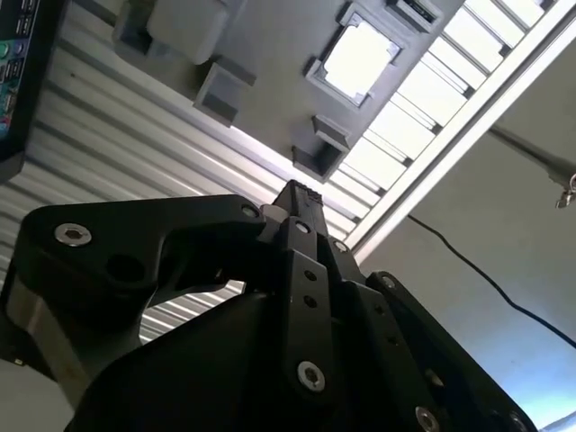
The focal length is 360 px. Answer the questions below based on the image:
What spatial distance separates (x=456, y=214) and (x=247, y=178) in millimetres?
1192

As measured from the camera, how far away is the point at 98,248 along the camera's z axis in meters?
0.070

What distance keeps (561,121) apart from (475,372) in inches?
55.31

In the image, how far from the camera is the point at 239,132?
1.083 feet

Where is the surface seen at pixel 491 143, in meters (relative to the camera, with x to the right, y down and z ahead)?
(0.689, -0.242, 1.189)

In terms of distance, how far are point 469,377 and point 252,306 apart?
54 millimetres

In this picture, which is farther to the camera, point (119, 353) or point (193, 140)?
point (193, 140)

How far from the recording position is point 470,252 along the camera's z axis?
1.429 meters

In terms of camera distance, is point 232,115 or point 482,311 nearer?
point 232,115

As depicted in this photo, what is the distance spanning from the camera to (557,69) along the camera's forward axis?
3.512ft

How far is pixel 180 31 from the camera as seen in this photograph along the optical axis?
0.518 ft

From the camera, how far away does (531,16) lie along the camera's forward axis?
28.4 centimetres

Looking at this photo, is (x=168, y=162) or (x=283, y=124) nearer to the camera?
(x=283, y=124)

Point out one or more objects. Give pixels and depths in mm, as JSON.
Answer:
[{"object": "tray", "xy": [270, 44], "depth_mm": 287}, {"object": "cpu", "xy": [360, 55], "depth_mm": 278}]

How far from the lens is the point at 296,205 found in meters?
0.141

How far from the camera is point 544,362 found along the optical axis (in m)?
1.815

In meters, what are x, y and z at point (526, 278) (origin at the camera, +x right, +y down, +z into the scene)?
(1.019, 0.270, 1.504)

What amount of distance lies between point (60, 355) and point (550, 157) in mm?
602
